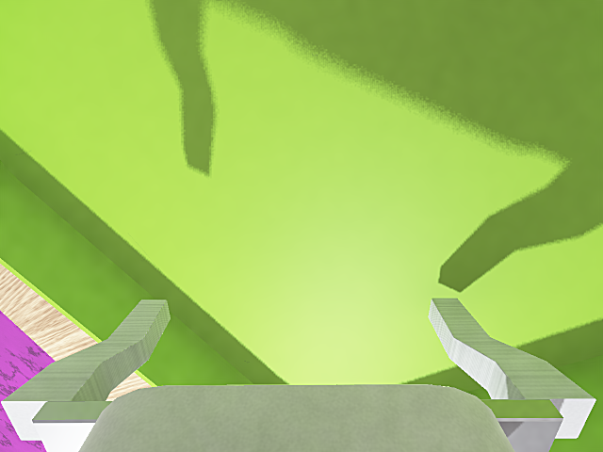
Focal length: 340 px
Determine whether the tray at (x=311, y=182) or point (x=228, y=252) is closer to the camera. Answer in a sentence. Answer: Of the tray at (x=311, y=182) and point (x=228, y=252), the one in front from the camera's view is the tray at (x=311, y=182).
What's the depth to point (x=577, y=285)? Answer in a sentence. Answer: In this image, the depth of point (x=577, y=285) is roughly 0.119 m.
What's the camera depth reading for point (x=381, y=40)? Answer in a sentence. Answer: Along the camera's viewing axis, point (x=381, y=40) is 0.101 m out.
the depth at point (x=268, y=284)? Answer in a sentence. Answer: The z-distance from the camera to point (x=268, y=284) is 0.166 m.
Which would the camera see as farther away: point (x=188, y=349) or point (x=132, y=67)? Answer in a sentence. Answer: Between point (x=188, y=349) and point (x=132, y=67), the one lying at greater depth is point (x=188, y=349).
